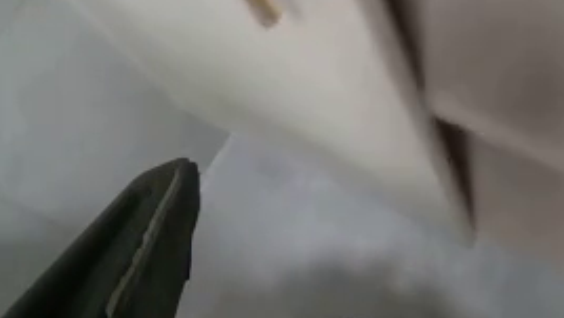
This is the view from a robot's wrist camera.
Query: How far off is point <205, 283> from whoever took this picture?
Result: roughly 96.6 cm
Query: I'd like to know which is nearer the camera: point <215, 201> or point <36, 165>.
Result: point <36, 165>
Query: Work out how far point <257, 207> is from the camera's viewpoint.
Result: roughly 97.1 cm
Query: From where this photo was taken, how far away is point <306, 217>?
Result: roughly 93.4 cm
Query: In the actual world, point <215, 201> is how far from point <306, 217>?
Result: roughly 14.1 cm
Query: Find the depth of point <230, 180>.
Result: roughly 100.3 cm
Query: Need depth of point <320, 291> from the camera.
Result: roughly 89.0 cm
